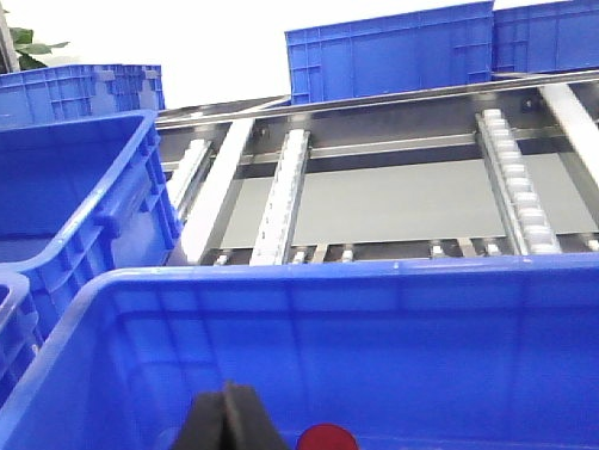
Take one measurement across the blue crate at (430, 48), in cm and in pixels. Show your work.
True size ≈ 37.1 cm
Edge pixels: (290, 65), (490, 40)
Size in pixels = √((490 - 290)² + (65 - 40)²) = 202 px
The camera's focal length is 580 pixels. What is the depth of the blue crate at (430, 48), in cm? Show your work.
Depth = focal length × true size / size in pixels = 580 × 37.1 / 202 = 106.5 cm
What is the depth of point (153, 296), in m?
0.402
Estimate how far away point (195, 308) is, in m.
0.401
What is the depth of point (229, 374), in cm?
43.2
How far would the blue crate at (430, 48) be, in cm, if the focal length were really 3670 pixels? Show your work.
Depth = focal length × true size / size in pixels = 3670 × 37.1 / 202 = 674.0 cm
